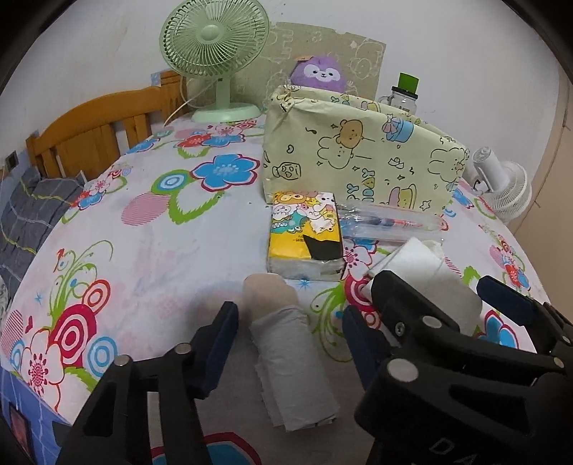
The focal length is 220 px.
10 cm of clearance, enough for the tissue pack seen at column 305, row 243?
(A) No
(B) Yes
(B) Yes
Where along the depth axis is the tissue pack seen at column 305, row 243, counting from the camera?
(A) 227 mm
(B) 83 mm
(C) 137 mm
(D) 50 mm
(C) 137 mm
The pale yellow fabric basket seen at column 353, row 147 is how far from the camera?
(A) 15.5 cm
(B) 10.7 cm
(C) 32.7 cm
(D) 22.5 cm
(A) 15.5 cm
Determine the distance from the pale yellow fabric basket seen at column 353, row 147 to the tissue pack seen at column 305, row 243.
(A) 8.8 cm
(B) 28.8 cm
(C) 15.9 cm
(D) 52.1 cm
(A) 8.8 cm
